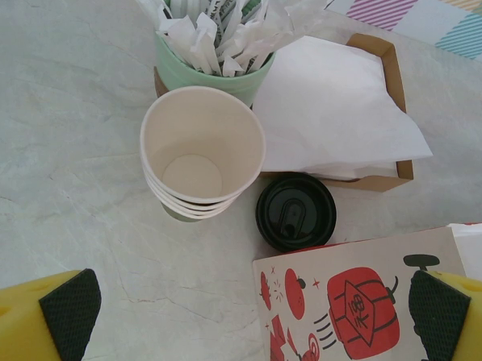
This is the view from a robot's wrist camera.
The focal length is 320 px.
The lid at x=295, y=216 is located 280 millimetres from the end effector's fingertips.
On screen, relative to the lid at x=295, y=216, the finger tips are lower.
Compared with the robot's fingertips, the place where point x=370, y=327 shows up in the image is lower.
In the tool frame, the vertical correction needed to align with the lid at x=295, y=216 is 139 millimetres down.
